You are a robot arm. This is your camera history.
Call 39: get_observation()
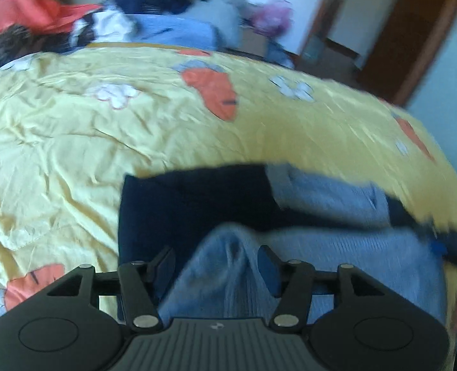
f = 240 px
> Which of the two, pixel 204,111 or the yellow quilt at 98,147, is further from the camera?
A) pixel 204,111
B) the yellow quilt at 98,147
A
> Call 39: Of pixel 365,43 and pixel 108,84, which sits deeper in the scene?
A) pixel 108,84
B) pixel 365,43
B
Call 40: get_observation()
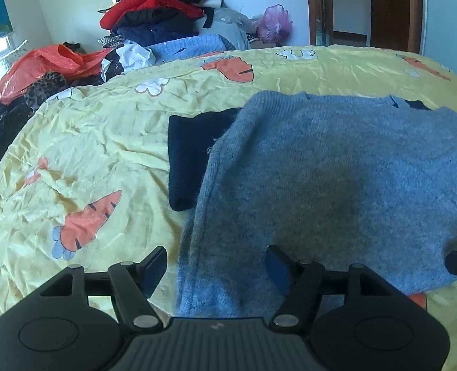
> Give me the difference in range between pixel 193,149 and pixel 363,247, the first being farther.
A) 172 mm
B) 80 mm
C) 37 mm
B
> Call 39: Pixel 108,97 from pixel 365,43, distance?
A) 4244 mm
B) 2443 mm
A
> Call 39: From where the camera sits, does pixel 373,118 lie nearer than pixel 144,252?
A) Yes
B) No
B
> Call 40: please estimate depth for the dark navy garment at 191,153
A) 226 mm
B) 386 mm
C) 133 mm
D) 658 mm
A
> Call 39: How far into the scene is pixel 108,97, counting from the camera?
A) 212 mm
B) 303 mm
B
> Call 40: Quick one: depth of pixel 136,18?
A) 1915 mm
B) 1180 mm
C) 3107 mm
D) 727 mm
B
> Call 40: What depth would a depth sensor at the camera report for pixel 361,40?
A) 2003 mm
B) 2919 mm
B
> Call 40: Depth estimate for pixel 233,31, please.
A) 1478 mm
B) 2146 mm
A
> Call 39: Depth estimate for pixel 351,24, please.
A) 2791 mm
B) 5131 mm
A
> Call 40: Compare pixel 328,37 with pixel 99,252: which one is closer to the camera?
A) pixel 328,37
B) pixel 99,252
B
